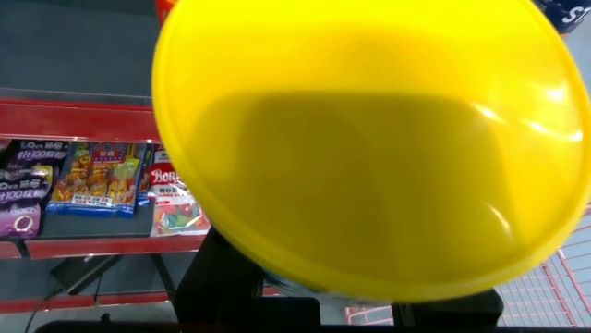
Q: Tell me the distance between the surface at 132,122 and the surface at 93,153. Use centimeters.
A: About 47.1 cm
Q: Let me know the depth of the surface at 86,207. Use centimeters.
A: About 63.4 cm
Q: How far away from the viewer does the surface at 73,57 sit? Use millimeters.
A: About 324 mm
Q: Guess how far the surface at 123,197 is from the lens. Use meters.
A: About 0.654 m
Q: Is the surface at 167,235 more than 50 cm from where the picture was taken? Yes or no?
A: Yes
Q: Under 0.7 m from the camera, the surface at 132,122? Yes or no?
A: Yes
